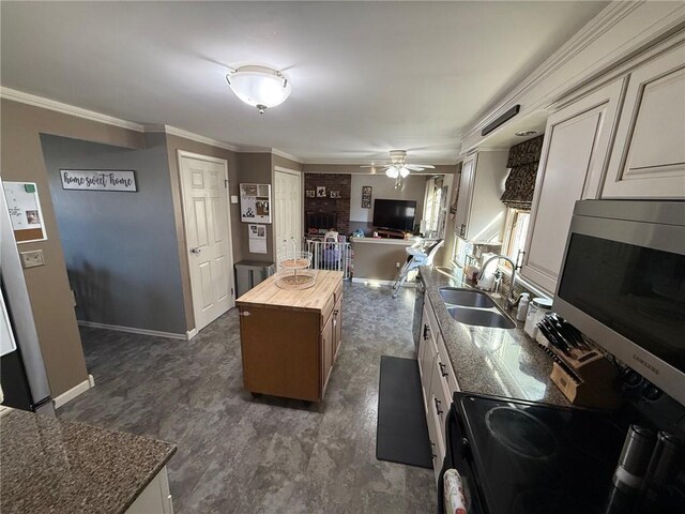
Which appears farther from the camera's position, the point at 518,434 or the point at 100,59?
the point at 100,59

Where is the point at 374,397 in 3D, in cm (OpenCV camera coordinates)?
(27, 122, 230)

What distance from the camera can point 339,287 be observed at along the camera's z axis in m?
2.55

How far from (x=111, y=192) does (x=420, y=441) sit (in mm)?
3774

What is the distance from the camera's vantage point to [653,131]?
30.0 inches

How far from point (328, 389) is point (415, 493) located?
1013mm

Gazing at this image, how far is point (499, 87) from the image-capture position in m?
1.54

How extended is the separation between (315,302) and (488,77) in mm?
1742

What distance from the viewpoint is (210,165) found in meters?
3.33

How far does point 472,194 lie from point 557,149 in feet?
3.98

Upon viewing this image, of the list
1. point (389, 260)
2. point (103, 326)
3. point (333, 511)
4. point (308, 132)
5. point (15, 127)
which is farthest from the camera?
point (389, 260)

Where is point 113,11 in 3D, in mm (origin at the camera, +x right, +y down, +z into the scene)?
(-813, -873, 941)

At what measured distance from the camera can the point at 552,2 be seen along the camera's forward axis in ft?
2.82

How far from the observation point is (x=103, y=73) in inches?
57.1

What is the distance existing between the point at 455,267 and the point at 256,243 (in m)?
2.91

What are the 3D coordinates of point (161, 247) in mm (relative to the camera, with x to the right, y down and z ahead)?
(-1989, -100, 2902)

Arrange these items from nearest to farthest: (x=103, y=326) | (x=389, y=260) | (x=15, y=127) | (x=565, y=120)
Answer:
(x=565, y=120) → (x=15, y=127) → (x=103, y=326) → (x=389, y=260)

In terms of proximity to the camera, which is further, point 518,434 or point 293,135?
point 293,135

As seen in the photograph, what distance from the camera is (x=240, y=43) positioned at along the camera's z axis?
1.13 m

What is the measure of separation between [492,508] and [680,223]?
84 centimetres

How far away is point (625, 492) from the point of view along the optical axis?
717 mm

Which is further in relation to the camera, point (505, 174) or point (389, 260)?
point (389, 260)

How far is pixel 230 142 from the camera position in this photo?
11.4 ft
